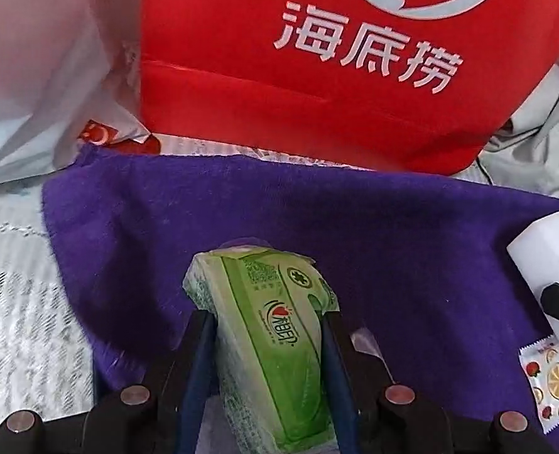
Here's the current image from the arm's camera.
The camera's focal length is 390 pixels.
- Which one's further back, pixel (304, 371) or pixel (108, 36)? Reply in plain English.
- I'd go with pixel (108, 36).
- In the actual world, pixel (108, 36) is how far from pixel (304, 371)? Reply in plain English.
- Roughly 7.4 inches.
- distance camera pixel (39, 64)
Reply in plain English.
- Pixel (39, 64) sits about 5.4 inches away.
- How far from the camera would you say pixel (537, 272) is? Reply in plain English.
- The camera is 7.6 inches from pixel (537, 272).
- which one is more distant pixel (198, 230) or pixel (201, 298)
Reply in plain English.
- Pixel (198, 230) is further away.
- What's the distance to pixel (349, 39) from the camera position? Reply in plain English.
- Maybe 6.5 inches.
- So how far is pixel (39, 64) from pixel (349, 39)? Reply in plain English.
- My estimate is 5.7 inches.
